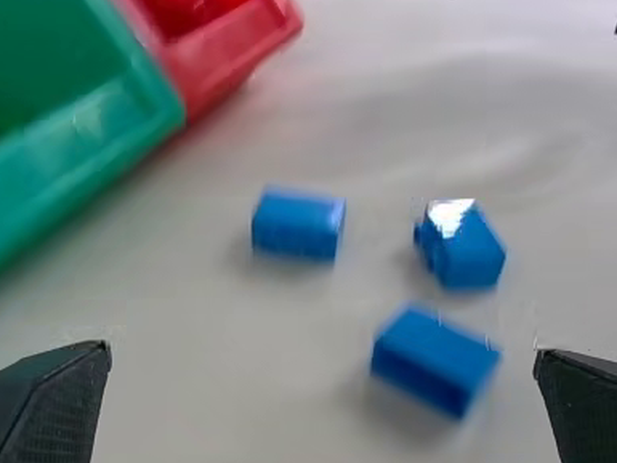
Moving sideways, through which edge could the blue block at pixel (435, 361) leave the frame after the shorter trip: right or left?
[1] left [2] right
[2]
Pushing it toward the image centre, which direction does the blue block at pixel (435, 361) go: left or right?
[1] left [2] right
[1]
